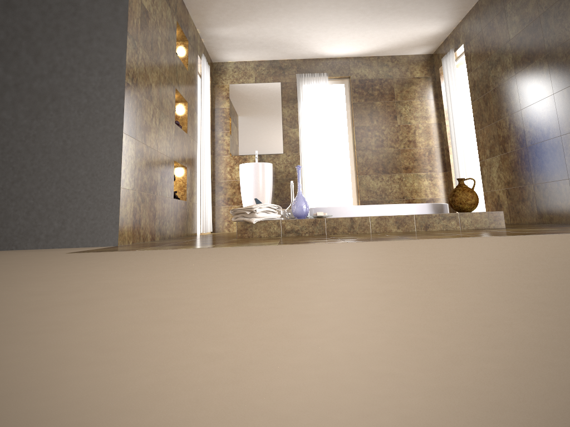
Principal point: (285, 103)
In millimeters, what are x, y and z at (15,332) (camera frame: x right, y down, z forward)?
(-287, 246, 514)

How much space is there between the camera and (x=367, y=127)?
23.1 ft

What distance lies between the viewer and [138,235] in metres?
3.39

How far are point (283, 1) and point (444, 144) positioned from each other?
3274 millimetres

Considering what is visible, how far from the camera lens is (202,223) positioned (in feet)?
18.6

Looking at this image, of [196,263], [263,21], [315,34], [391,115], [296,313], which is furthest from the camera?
[391,115]

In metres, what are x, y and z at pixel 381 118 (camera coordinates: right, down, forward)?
(1.42, 0.23, 7.05)

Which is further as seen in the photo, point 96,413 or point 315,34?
point 315,34

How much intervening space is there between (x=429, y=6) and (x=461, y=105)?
185cm

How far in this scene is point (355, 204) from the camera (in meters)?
6.86

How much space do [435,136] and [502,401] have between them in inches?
277

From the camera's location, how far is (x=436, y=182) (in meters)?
6.83

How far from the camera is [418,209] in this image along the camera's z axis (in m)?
3.85

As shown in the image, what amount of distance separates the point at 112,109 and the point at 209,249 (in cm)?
145

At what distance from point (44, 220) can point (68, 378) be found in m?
3.04

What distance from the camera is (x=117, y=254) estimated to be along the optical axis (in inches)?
79.9

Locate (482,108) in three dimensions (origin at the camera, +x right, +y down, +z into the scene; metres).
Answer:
(2.27, 0.07, 5.53)

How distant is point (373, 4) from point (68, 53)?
3.45 meters

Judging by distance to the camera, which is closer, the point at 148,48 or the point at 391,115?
the point at 148,48

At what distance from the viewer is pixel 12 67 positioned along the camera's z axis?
128 inches

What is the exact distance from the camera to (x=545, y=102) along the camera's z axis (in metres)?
4.20

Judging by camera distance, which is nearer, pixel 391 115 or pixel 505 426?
pixel 505 426

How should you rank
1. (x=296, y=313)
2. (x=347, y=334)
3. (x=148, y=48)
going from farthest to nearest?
(x=148, y=48), (x=296, y=313), (x=347, y=334)
